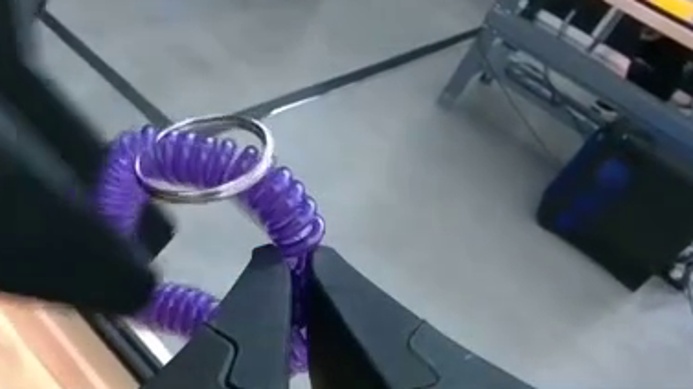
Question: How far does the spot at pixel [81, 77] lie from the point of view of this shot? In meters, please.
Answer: 2.131 m

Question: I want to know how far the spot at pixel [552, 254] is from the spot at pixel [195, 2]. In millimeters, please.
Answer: 2035 mm

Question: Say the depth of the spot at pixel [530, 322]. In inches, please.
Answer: 87.0 in

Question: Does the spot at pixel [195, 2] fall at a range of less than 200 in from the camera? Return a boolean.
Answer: true

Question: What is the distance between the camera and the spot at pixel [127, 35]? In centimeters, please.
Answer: 246.8 cm

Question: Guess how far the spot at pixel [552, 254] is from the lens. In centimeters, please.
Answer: 257.6 cm

